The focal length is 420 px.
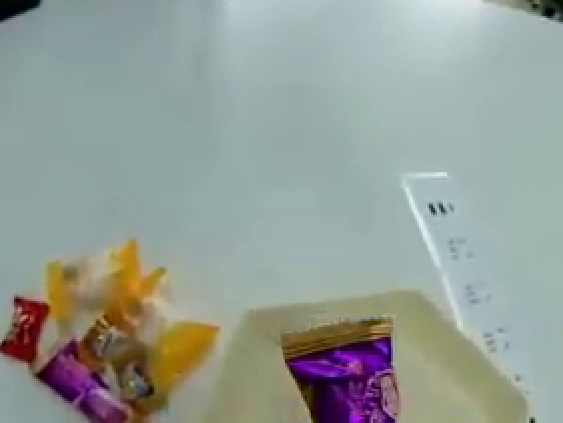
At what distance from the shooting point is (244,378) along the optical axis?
0.820 feet

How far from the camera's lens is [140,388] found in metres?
0.23

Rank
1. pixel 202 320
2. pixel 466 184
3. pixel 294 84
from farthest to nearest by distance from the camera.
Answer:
pixel 294 84, pixel 466 184, pixel 202 320

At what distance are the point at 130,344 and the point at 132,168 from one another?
0.16 m

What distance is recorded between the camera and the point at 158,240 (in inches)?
12.07

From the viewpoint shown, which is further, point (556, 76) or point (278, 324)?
point (556, 76)

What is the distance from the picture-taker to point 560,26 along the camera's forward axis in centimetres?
69.6

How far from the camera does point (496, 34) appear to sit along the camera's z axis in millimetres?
585

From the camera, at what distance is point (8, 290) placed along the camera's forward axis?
0.878 feet

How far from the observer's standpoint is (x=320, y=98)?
1.376ft

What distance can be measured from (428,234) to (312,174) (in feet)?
0.36

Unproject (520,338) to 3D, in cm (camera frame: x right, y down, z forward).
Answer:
(18.5, 10.1, 28.2)

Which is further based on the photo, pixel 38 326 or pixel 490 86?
pixel 490 86

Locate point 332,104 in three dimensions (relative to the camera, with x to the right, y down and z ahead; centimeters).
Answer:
(4.9, -10.9, 41.5)

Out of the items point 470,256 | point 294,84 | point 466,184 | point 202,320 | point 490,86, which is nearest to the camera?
point 202,320

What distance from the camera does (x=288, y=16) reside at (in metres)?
0.52

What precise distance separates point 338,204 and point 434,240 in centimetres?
8.5

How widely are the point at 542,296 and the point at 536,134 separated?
23.2cm

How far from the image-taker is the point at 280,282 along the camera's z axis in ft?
0.97

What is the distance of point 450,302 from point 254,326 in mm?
153

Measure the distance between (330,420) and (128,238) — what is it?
0.23m

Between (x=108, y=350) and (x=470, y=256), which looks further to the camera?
(x=470, y=256)

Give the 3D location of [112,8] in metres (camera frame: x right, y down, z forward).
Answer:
(-0.243, -0.276, 0.501)
